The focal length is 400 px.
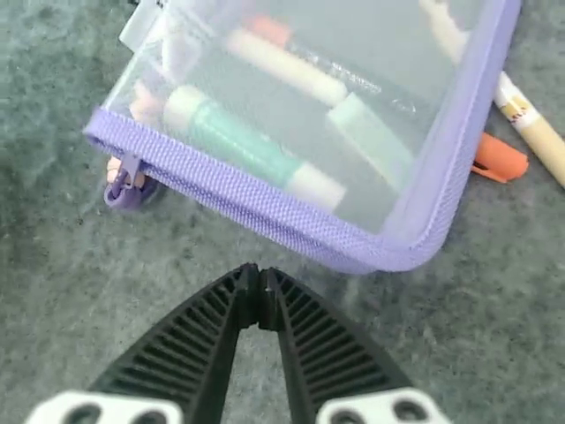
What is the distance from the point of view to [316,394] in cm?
8.1

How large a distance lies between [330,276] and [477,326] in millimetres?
60

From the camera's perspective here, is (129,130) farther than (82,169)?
No

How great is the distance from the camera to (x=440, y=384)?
153 millimetres

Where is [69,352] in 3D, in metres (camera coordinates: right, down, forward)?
(-0.086, 0.054, 0.156)

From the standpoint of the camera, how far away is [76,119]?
0.176m

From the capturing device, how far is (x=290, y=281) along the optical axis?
0.120 m

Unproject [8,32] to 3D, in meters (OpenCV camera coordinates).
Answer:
(-0.133, -0.085, 0.186)

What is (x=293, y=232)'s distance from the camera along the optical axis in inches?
5.69

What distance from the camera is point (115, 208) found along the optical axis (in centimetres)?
15.8

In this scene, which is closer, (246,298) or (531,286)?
(246,298)

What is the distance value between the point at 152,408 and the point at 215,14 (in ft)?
0.521

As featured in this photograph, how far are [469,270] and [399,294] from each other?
0.030 metres

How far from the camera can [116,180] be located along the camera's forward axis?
6.00 inches

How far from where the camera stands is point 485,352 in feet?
0.511

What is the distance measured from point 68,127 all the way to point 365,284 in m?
0.144

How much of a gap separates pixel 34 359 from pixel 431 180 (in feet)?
0.545

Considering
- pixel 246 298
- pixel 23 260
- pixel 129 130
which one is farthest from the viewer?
pixel 23 260

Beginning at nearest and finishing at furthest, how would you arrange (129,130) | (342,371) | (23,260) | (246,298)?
(342,371) < (246,298) < (129,130) < (23,260)

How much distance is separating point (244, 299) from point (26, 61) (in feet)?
0.520

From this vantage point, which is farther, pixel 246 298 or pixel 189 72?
pixel 189 72

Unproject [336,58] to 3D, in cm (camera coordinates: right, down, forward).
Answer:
(2.0, -6.7, 17.3)

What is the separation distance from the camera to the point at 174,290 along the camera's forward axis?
160 mm
